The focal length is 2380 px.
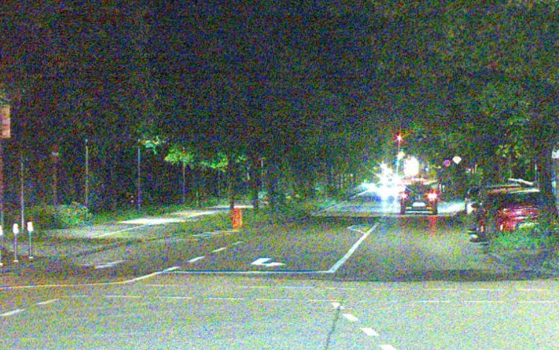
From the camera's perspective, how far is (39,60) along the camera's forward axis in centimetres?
6031

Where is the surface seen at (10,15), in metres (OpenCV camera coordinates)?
(-6.97, -4.09, 62.05)

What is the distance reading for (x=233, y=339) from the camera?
2379 centimetres

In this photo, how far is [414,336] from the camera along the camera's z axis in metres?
24.8

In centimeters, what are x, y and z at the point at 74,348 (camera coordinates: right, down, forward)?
(-192, 161, 2235)

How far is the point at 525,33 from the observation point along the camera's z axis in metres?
40.2

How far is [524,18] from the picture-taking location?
132 feet

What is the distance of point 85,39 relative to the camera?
222ft

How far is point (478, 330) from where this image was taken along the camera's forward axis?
2608 centimetres

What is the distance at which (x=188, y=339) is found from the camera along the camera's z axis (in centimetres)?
2370

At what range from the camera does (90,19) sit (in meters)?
68.3

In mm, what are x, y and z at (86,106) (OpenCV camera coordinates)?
(-5419, -1909, 67053)
